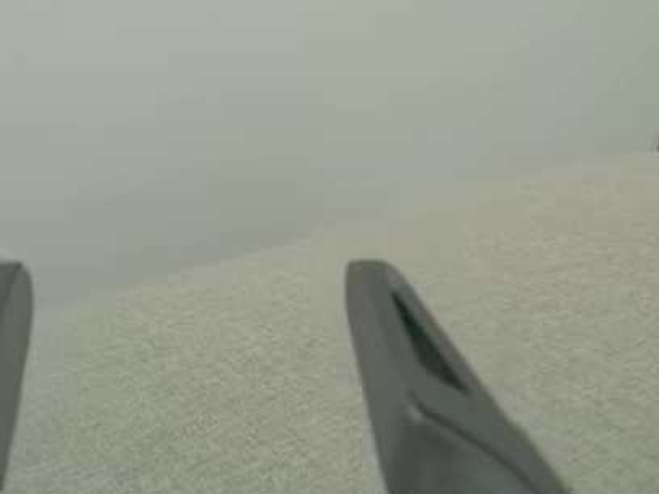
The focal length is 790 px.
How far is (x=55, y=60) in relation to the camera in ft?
1.969

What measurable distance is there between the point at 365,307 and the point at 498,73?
2.880 ft

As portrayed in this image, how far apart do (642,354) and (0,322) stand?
0.294m

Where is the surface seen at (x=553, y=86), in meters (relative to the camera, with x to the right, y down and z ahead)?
(0.272, -0.198, 1.007)

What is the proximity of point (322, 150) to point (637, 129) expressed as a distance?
55.4 centimetres

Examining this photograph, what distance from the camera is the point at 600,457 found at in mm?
268

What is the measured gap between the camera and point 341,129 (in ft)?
2.692

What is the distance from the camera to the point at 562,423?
11.14 inches

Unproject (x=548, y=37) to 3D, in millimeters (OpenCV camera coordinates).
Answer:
(256, -248, 967)

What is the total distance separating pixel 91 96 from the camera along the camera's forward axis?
0.632 meters

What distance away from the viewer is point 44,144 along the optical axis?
2.045 feet

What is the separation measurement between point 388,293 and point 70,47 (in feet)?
1.876

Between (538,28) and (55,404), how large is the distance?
818 millimetres

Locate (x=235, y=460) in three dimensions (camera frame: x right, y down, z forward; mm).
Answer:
(-29, 68, 249)

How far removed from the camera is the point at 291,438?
261mm

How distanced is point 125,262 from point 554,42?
58.4 cm

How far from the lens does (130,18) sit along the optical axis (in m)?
0.628

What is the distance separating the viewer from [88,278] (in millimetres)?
697
